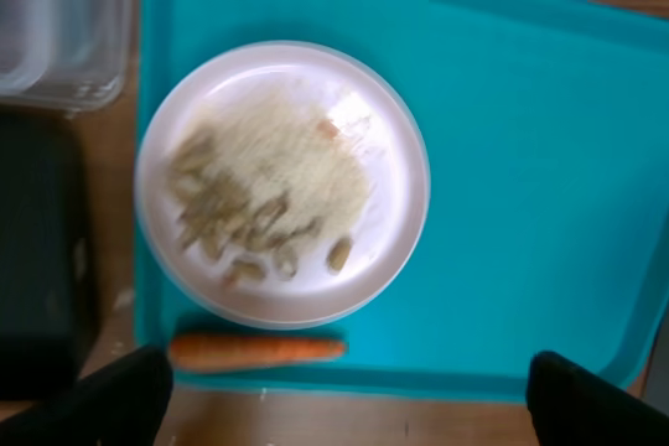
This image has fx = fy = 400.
1. Which way is the white plate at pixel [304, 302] from the fingertips, left or right, and how far?
(A) 3.3 centimetres to the left
(B) 3.3 centimetres to the right
(A) 3.3 centimetres to the left
2. How far does the arm still need to advance before the fingertips are even with the white plate?
(A) 79.7 centimetres
(B) 7.7 centimetres
(C) 16.8 centimetres
(D) 36.6 centimetres
(C) 16.8 centimetres
3. does the teal tray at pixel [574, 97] fall within 18 centimetres of gripper tips
(A) Yes
(B) No
(B) No
